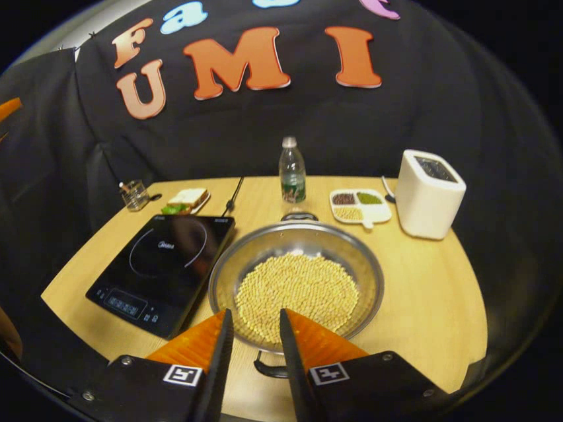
Check: the induction cooktop at (163, 265) nearer than 10 cm to camera?
=> No.
Check: the spot at (217, 239) nearer than 30 cm to camera?
=> No.
Check: the spot at (351, 125) nearer than 100 cm to camera?
=> Yes.
